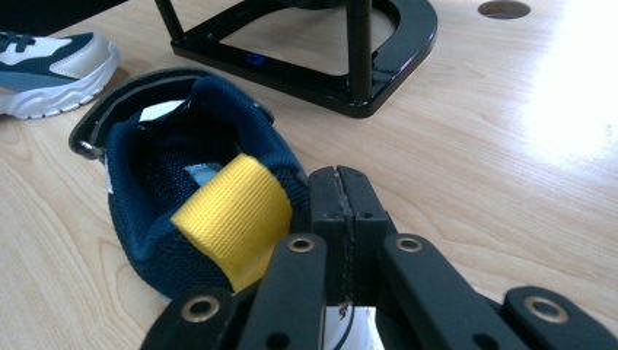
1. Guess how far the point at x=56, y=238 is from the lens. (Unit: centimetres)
21.3 centimetres
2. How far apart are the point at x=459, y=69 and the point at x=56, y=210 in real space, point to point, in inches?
13.5 inches
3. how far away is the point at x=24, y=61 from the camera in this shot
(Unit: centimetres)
29.3 centimetres
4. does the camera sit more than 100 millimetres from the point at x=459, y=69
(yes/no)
yes
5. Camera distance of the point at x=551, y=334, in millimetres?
49 millimetres
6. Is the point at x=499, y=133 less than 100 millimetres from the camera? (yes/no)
no
